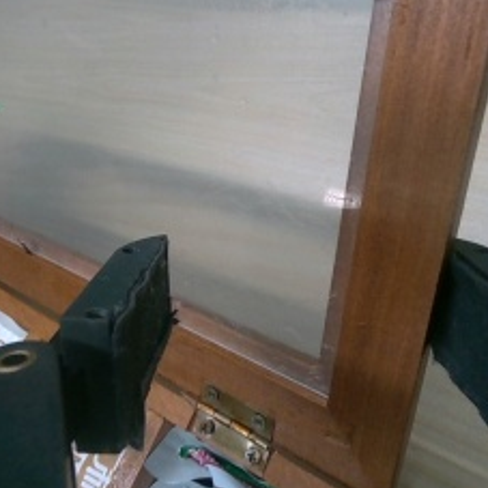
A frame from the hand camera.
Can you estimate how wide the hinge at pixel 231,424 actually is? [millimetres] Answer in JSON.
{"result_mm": 13}

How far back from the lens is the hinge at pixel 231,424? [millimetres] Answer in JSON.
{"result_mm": 125}

